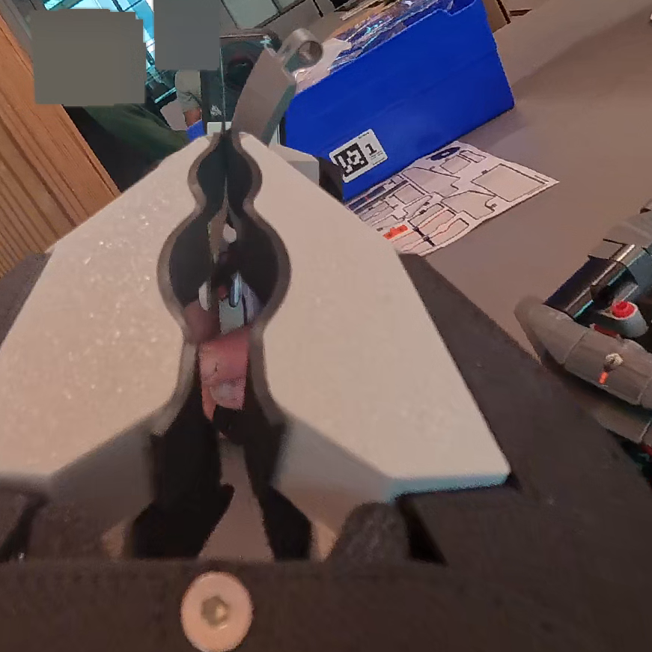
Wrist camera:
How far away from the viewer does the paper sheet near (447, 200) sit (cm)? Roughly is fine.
That's 42 centimeters.

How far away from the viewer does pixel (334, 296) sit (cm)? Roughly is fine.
That's 9 centimeters.

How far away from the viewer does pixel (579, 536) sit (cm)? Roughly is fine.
That's 7 centimeters.

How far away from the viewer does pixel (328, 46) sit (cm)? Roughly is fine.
That's 46 centimeters.

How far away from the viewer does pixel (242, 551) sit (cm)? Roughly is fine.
That's 27 centimeters.

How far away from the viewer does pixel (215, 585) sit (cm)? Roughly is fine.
That's 6 centimeters.

